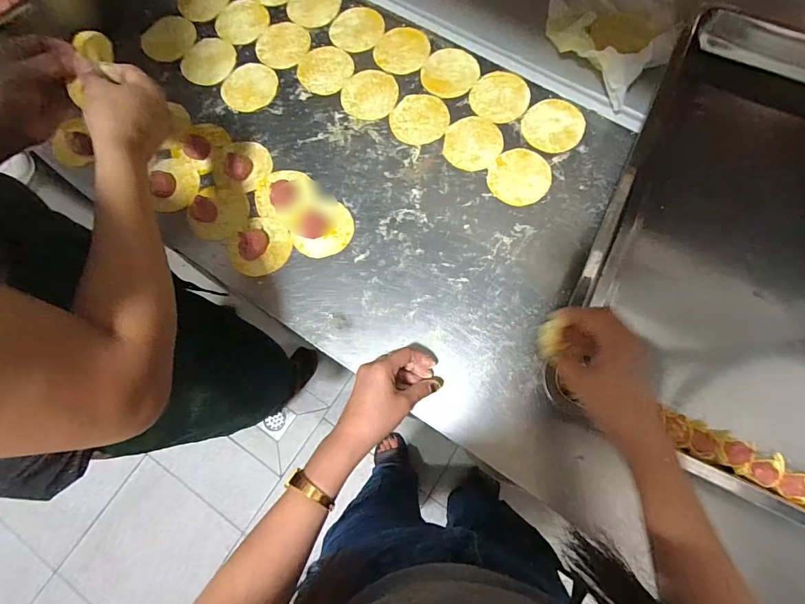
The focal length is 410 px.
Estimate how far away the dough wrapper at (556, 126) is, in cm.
57.1
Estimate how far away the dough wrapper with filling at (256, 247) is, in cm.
53.5
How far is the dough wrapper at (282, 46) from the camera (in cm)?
62.6
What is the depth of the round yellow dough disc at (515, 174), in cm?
55.7
